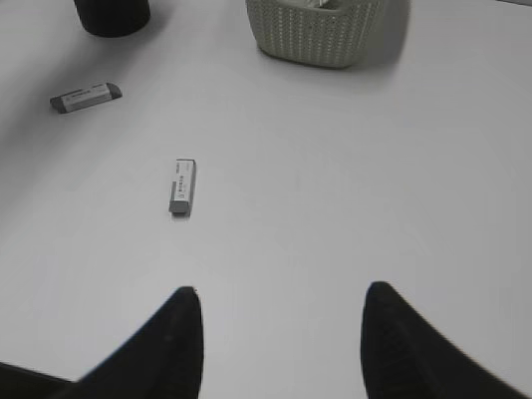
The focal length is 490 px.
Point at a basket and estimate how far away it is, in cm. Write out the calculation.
Position in the image: (322, 37)
Edge pixels: (254, 33), (373, 33)
Size in pixels = 373 - 254 = 119 px
Actual size ≈ 12.1 cm
Depth = focal length × actual size / size in pixels = 490 × 12.1 / 119 = 49.8 cm
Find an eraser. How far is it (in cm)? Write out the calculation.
Position in the image: (70, 102)
Edge pixels: (53, 107), (118, 87)
Size in pixels = √((118 - 53)² + (107 - 87)²) = 68 px
Actual size ≈ 6.1 cm
Depth = focal length × actual size / size in pixels = 490 × 6.1 / 68 = 44.0 cm
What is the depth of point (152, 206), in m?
0.41
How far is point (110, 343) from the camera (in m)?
0.34
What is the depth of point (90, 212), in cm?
40.4
